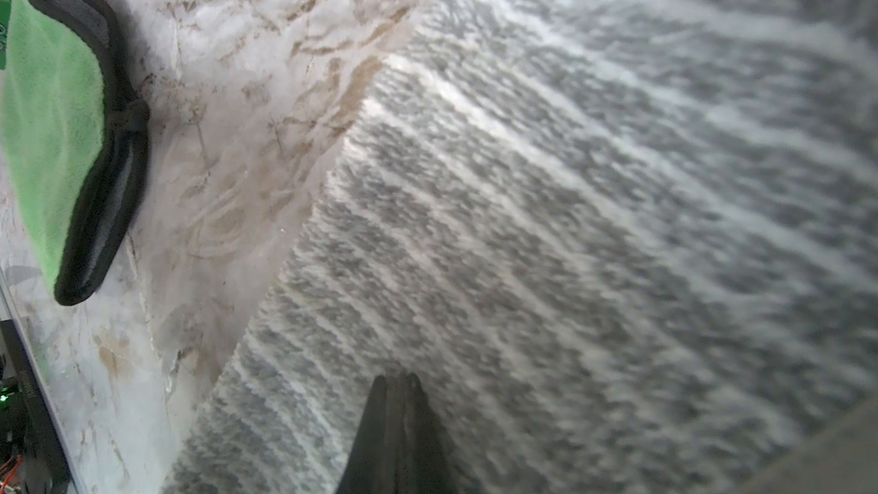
[request] Does reaching the green cloth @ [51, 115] mean moving the hand left or right?
[reply] With the gripper as reference, the green cloth sits to the left.
[request] How far forward of the tool tip is the green cloth, along the tool axis (cm)?
[reply] The remaining forward travel before the fingers are even with the green cloth is 15.9 centimetres.
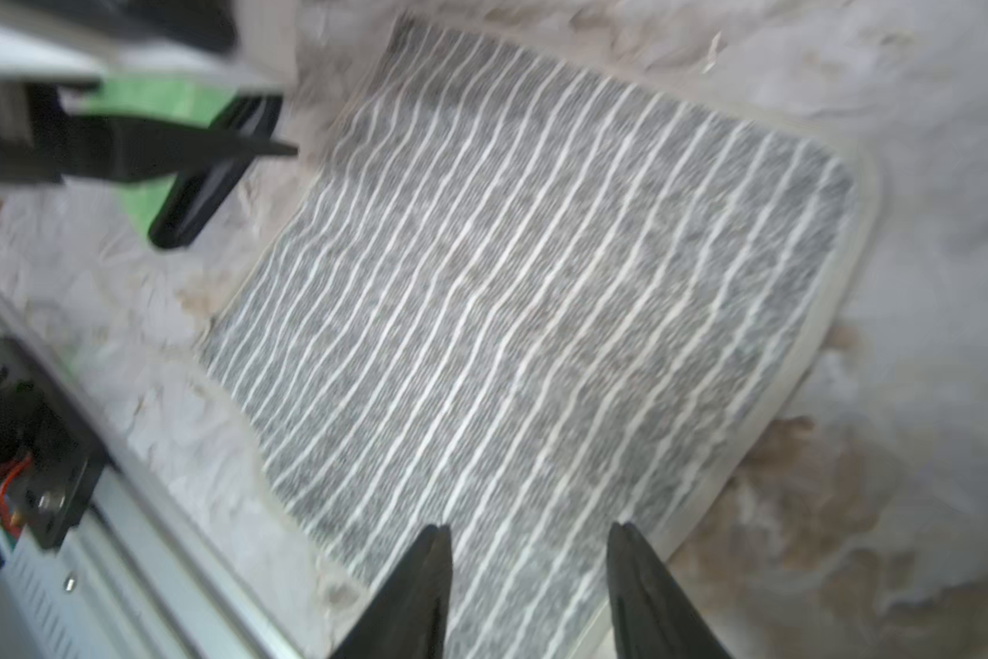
[request] Does reaching the striped cloth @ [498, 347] mean moving the hand left or right?
[reply] With the gripper as reference, the striped cloth sits to the left.
[request] How far forward of the tool tip is the green dishcloth, along the tool axis (cm)?
[reply] The remaining forward travel before the fingers are even with the green dishcloth is 24.0 centimetres.
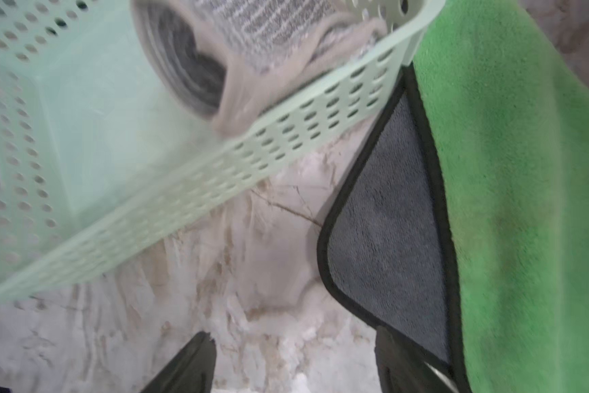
[request] Does reaching the pale green basket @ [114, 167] mean moving the hand left or right?
[reply] With the gripper as reference, the pale green basket sits to the left.
[request] How far forward of the tool tip is the pale green basket, along the tool axis (cm)?
[reply] The remaining forward travel before the fingers are even with the pale green basket is 15.4 centimetres.
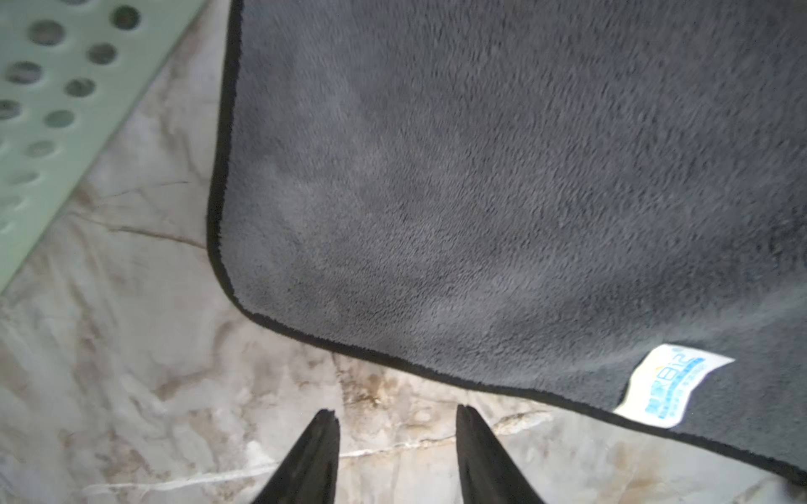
[request] Does reaching the pale green perforated basket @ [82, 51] mean moving the hand left or right?
[reply] With the gripper as reference, the pale green perforated basket sits to the left.
[request] How far forward of the tool tip is the pale green perforated basket, along the tool axis (cm)?
[reply] The remaining forward travel before the fingers are even with the pale green perforated basket is 4.6 centimetres.
